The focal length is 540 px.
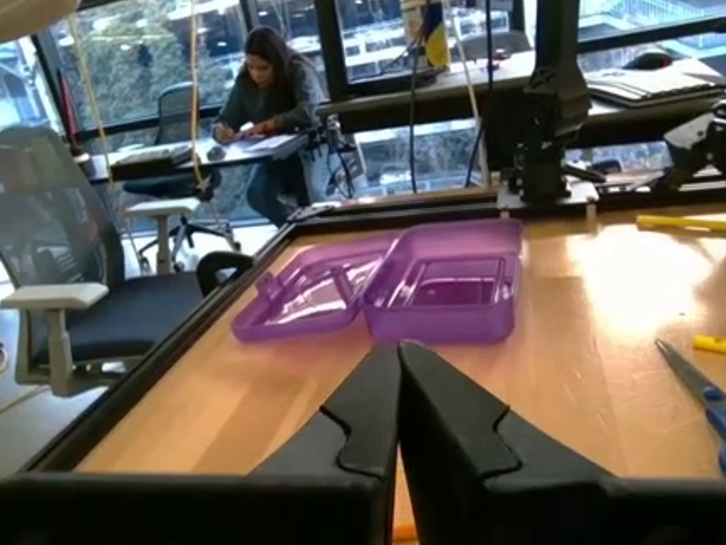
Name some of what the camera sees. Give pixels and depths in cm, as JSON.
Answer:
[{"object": "person", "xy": [262, 81], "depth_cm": 285.8}]

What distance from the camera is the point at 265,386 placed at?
1.526ft

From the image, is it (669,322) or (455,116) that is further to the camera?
(455,116)

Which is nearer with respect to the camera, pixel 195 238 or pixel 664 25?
pixel 664 25

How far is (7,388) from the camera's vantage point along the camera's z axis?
2415 mm

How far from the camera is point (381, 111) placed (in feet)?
3.680

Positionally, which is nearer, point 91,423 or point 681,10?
point 91,423

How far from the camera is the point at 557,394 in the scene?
393 millimetres

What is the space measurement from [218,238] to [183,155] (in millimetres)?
1392

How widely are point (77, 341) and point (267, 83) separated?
183.0 cm

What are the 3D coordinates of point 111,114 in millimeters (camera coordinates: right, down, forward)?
(-1729, -1083, 3658)

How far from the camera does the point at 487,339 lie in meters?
0.472

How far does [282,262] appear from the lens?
2.438 feet

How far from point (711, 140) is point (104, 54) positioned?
12.716 feet

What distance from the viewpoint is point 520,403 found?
1.278 ft

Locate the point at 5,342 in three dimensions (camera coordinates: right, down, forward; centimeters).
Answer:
(-193.8, 38.1, 286.9)

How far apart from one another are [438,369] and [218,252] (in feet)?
2.136

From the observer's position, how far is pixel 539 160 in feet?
2.341
